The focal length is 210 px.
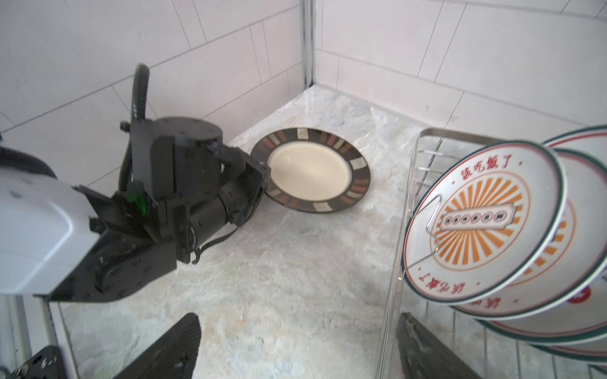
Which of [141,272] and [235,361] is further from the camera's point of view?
[235,361]

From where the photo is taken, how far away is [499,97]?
0.400 m

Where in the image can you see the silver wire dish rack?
(424, 138)

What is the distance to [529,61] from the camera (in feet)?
1.152

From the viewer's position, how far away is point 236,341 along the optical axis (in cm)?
27.9

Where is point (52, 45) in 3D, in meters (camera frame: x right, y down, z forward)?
(-0.341, -0.214, 0.304)

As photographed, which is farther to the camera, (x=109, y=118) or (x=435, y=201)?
(x=109, y=118)

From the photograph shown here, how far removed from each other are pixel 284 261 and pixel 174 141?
0.225 m

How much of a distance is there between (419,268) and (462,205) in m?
0.090

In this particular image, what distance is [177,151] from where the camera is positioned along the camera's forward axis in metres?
0.175

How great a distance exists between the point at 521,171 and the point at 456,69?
32.1 centimetres

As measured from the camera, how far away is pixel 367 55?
1.712 ft

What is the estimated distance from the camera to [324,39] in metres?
0.575

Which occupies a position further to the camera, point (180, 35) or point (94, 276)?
point (180, 35)

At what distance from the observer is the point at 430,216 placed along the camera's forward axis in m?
0.305

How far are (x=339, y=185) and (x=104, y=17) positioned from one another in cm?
44.9

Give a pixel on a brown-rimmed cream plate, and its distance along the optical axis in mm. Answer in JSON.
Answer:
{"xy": [312, 171], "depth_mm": 426}

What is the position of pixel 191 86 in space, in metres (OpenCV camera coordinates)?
(-0.217, -0.238, 0.458)

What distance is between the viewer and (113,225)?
6.31 inches

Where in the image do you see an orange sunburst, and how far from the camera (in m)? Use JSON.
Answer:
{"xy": [482, 223], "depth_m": 0.223}
